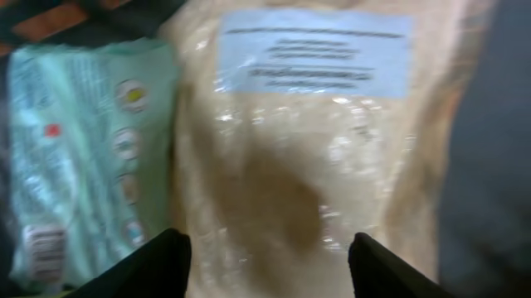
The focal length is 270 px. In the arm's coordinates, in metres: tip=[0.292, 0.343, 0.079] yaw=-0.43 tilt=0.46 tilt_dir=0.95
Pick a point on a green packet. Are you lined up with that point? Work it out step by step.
Green packet: at (93, 104)
Going straight down, the gripper lands at: (258, 221)
Error right in the image ≈ -0.072 m
Error up in the image ≈ 0.052 m
Image right, in the arm's axes = (cos(yaw), sin(yaw)) = (cos(-0.43), sin(-0.43)) = (0.909, -0.417)
Image up, in the arm's axes = (-sin(yaw), cos(yaw)) = (0.417, 0.909)
Move = error right × image right + error up × image up = -0.072 × (0.909, -0.417) + 0.052 × (0.417, 0.909) = (-0.044, 0.077) m
Goal = tip + move = (0.292, 0.343) + (-0.044, 0.077) = (0.248, 0.420) m
Length of the move = √((-0.044)² + 0.077²) = 0.089 m
Lined up (within 0.02 m)? 0.089 ≥ 0.02, so no
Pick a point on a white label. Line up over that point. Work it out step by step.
White label: at (45, 237)
Going straight down, the gripper lands at: (258, 221)
Error right in the image ≈ -0.098 m
Error up in the image ≈ -0.007 m
Image right, in the arm's axes = (cos(yaw), sin(yaw)) = (cos(-0.43), sin(-0.43)) = (0.909, -0.417)
Image up, in the arm's axes = (-sin(yaw), cos(yaw)) = (0.417, 0.909)
Move = error right × image right + error up × image up = -0.098 × (0.909, -0.417) + (-0.007) × (0.417, 0.909) = (-0.092, 0.035) m
Goal = tip + move = (0.292, 0.343) + (-0.092, 0.035) = (0.200, 0.378) m
Length of the move = √((-0.092)² + 0.035²) = 0.098 m
Lined up before the move (within 0.02 m)? 0.098 ≥ 0.02, so no
